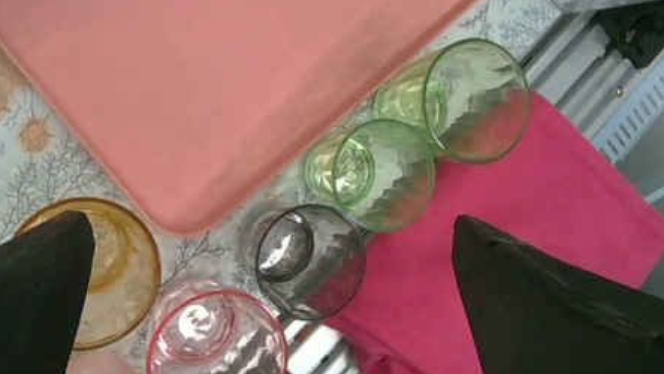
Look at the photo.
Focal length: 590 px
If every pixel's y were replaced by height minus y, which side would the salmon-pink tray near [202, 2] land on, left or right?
left
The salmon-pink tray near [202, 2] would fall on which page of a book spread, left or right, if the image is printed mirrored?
right
